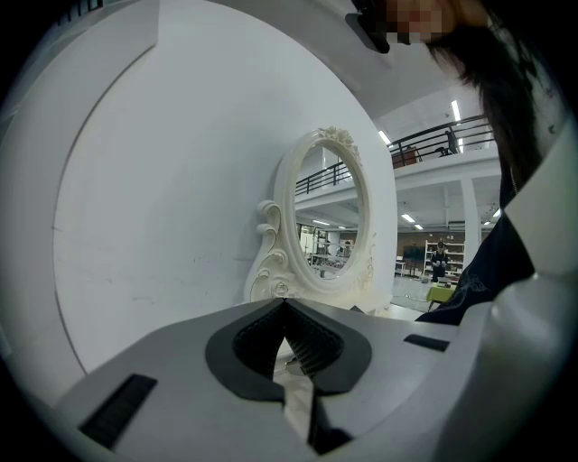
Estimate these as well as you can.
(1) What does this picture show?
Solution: A wide-angle view past a gripper shows an ornate white oval mirror against a white wall, with a person close by on the right and a large two-level room behind.
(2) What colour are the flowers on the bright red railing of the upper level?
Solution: The railing is black, and no flowers are visible on it.
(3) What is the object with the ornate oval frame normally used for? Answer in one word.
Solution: Reflection
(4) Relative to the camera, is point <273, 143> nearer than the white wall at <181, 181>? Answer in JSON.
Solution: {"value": false}
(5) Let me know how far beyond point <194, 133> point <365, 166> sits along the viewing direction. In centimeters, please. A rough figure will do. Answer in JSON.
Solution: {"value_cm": 41}
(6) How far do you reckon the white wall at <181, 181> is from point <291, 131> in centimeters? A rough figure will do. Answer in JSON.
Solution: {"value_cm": 42}
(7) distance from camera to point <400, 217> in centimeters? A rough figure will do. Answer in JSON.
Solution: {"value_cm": 430}
